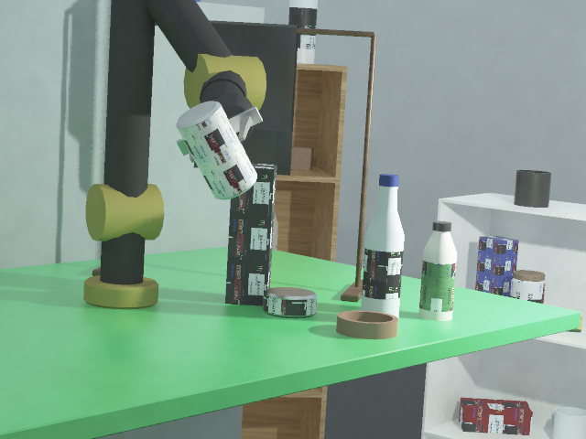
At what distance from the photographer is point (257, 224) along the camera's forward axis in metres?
2.066

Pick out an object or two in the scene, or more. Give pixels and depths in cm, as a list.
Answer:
- bottle (438, 274): 203.9 cm

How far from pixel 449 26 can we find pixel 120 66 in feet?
13.562

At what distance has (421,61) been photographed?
6029 mm

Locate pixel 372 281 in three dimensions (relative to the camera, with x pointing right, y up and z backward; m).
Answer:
(0.123, -0.096, -1.990)

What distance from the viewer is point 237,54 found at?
87.84 inches

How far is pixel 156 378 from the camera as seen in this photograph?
159.8cm

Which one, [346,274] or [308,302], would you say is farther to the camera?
[346,274]

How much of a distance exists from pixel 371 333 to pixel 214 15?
942 millimetres

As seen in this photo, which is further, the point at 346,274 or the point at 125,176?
the point at 346,274

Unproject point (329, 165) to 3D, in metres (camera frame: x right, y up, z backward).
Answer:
(0.098, 0.147, -3.470)

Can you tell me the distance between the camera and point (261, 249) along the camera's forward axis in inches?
81.54

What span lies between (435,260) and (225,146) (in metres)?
0.486

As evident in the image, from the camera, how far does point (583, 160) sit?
18.335ft

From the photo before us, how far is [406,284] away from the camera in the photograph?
2.358m

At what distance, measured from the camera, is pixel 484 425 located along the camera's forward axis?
319.0cm

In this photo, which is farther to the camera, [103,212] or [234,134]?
[103,212]

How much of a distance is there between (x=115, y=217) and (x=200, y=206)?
64.7 centimetres
